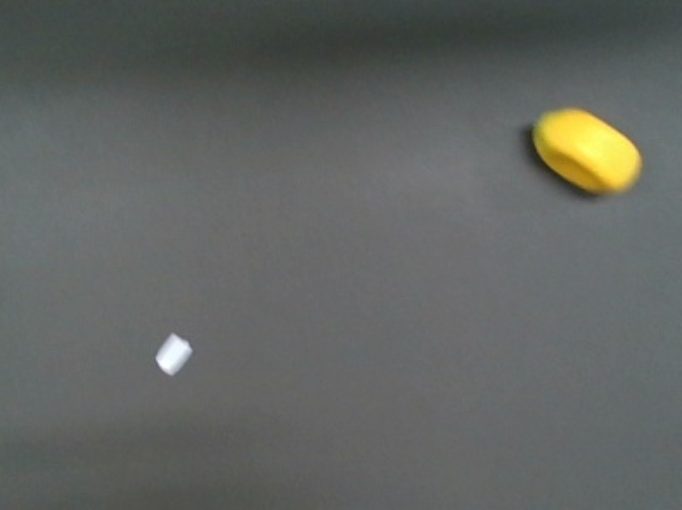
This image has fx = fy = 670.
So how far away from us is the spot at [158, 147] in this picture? 55.9 cm.
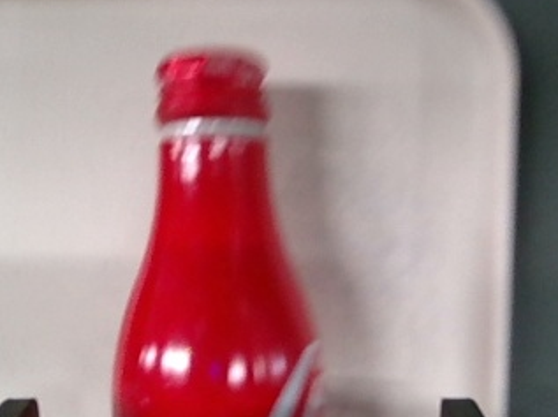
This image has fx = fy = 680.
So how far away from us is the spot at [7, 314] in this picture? 21.9 cm.
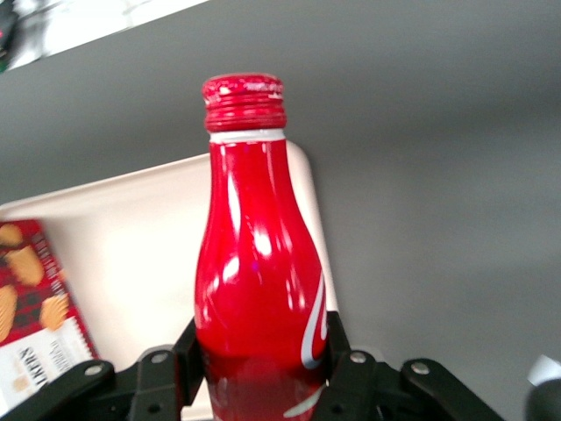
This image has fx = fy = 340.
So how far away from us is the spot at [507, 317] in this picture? 30.7 cm.
